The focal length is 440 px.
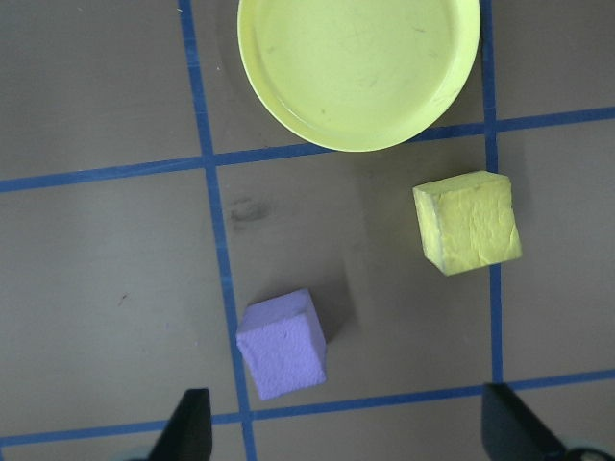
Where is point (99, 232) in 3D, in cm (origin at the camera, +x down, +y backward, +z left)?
(0.3, -38.2, 18.2)

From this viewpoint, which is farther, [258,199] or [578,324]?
[578,324]

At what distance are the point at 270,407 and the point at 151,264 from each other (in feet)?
0.565

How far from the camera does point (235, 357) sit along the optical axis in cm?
40.6

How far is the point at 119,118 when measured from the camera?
0.364 metres

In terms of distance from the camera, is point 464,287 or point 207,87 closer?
point 207,87

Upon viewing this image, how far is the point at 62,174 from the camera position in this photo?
37.2 centimetres

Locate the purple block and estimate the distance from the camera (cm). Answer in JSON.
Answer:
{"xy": [281, 344], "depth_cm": 33.7}

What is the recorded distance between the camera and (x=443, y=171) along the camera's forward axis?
375 millimetres

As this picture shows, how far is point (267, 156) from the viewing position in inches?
14.62

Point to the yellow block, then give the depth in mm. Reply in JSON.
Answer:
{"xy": [467, 221], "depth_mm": 323}

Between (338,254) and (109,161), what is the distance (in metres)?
0.209

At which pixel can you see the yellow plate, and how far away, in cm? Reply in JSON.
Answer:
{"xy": [359, 57], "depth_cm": 35.5}

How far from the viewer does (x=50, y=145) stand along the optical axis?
0.368 m

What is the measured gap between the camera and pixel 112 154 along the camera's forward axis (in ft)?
1.212

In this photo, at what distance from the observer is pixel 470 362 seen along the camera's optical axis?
410mm

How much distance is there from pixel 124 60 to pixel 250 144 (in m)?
0.119

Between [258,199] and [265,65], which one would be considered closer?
[265,65]

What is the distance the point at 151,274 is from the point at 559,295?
14.34 inches

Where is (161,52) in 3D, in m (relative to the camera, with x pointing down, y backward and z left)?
(-0.142, -0.355, 0.120)
